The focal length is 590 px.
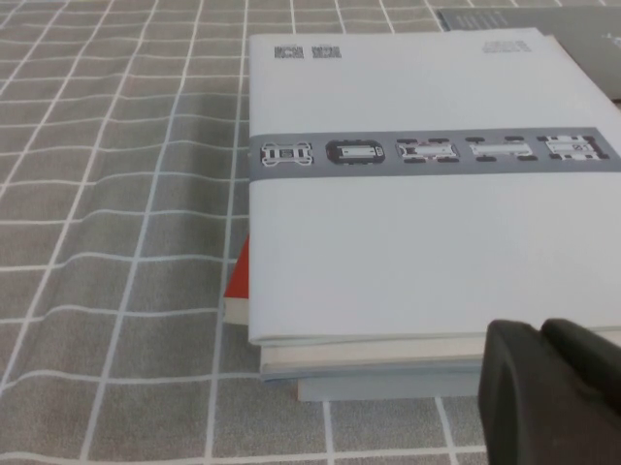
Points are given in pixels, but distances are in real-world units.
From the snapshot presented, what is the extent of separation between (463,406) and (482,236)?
0.243ft

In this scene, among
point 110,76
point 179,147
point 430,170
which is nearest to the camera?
point 430,170

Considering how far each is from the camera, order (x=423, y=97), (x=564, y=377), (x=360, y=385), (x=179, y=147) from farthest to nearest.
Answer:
(x=179, y=147)
(x=423, y=97)
(x=360, y=385)
(x=564, y=377)

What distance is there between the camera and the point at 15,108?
1.527 ft

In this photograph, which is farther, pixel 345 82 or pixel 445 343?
pixel 345 82

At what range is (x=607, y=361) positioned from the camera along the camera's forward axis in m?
0.09

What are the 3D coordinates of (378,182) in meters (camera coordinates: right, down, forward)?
(0.036, -0.028, 0.286)

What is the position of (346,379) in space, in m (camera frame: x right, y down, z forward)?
(0.018, 0.058, 0.248)

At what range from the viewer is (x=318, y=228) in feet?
0.85

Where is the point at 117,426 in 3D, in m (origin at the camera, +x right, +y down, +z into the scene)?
(-0.078, 0.078, 0.248)

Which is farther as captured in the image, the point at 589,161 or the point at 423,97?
the point at 423,97

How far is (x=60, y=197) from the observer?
37.4cm

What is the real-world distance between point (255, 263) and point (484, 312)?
93 millimetres

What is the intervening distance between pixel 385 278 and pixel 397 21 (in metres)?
0.43

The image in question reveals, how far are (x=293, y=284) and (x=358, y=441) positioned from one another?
0.07 m

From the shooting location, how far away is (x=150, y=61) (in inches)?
20.70

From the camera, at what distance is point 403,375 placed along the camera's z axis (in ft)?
0.80

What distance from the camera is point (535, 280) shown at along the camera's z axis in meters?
0.24

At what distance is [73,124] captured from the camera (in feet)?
1.45

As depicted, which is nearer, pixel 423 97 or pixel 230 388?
pixel 230 388

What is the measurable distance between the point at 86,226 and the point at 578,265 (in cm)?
26.5

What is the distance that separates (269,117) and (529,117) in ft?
0.48

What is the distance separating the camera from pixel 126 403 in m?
0.26
